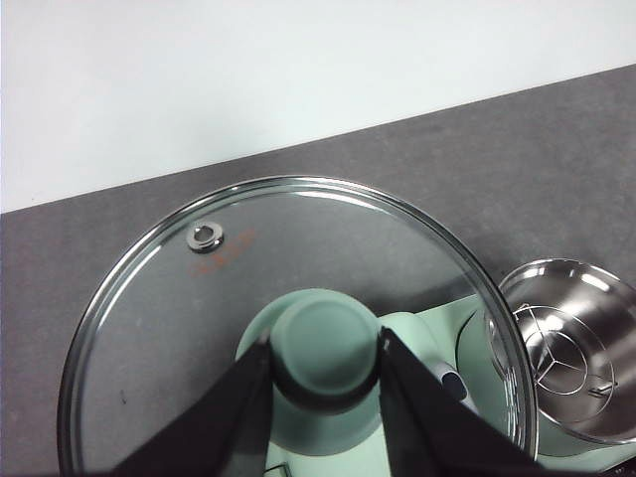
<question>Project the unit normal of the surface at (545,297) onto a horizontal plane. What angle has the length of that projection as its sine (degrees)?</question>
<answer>Around 59 degrees.</answer>
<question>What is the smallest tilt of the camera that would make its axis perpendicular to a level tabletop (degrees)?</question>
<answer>Around 32 degrees.</answer>
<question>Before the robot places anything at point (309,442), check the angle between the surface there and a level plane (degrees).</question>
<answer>Around 40 degrees.</answer>
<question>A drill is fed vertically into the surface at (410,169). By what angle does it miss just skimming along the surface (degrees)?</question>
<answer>Around 90 degrees.</answer>
